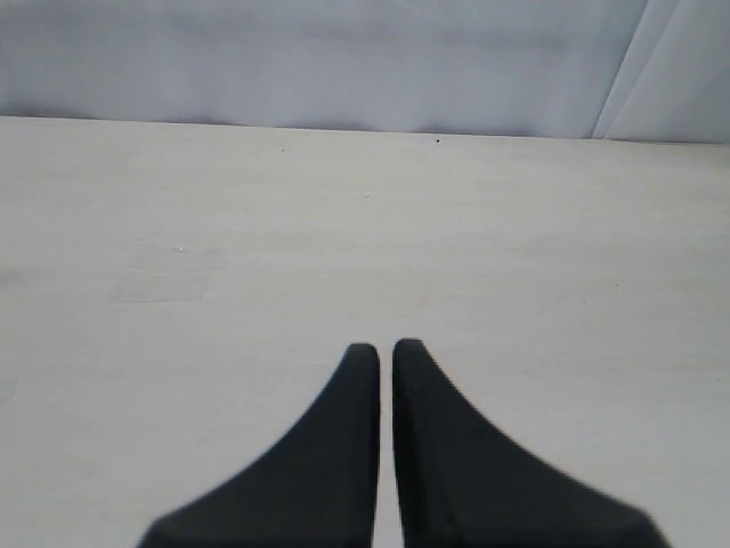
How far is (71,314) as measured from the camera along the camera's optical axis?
0.391m

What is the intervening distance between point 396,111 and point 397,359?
24.49 inches

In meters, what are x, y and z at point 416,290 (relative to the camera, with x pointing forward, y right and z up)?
(0.447, 0.042, -0.032)

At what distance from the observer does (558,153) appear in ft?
2.295

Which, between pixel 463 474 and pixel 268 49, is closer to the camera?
pixel 463 474

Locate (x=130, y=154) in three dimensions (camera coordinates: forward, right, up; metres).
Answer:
(0.596, -0.246, 0.101)

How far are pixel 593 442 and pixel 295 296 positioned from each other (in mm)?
224

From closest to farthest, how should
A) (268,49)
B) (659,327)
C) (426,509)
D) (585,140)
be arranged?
(426,509) < (659,327) < (268,49) < (585,140)

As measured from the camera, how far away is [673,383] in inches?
15.23

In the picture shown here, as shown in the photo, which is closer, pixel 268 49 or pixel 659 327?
pixel 659 327

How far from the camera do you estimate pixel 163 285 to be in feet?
1.395

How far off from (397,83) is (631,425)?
46.4cm

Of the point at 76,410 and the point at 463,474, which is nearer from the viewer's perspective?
the point at 463,474

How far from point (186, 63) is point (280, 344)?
1.339 ft

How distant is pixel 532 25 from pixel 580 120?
144mm

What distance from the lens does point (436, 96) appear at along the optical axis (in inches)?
27.09

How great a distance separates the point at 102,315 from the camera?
1.288ft

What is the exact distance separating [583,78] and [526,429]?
49.6 cm

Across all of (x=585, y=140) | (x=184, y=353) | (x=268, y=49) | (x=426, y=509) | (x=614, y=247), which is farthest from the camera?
(x=585, y=140)

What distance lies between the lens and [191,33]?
2.058ft

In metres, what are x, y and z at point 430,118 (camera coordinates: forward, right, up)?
(0.705, 0.083, 0.166)

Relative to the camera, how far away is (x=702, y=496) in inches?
12.44

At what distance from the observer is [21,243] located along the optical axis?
1.483 feet
